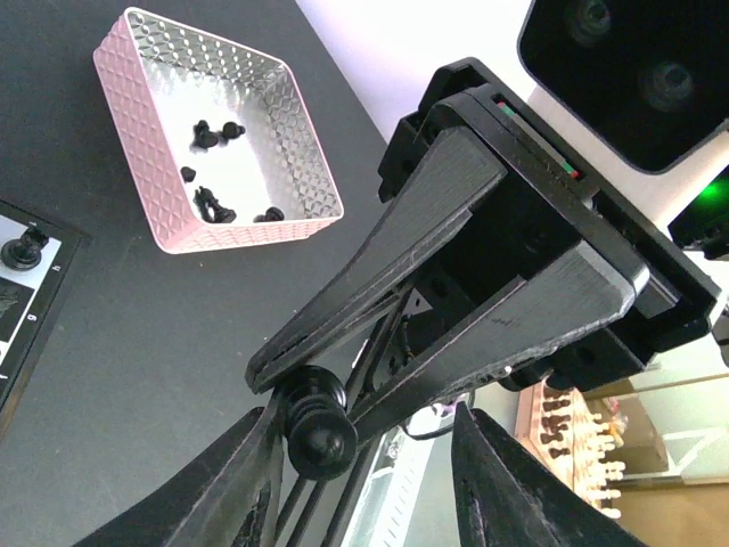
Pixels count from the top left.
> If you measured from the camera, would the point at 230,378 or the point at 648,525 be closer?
The point at 230,378
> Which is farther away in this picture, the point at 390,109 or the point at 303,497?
The point at 390,109
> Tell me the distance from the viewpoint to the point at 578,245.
0.103 m
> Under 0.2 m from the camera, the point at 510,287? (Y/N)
Y
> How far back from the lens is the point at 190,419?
0.297 m
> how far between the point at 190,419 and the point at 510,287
0.264 m
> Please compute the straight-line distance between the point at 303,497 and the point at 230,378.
0.110 m
